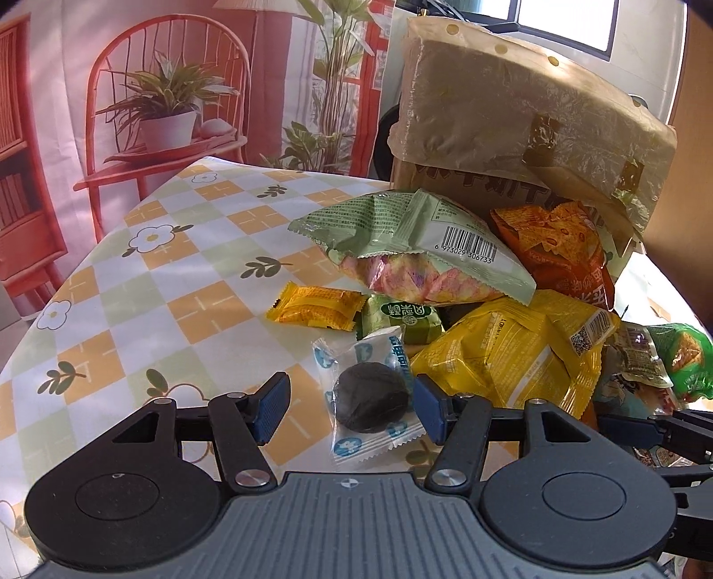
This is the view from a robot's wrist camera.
> Tell me the distance from the camera to the surface at 592,241.
22.5 cm
> Tell me the distance from the camera to the surface at 415,278.
20.8 cm
> Tell me the distance from the camera to the surface at 580,380.
14.3 cm
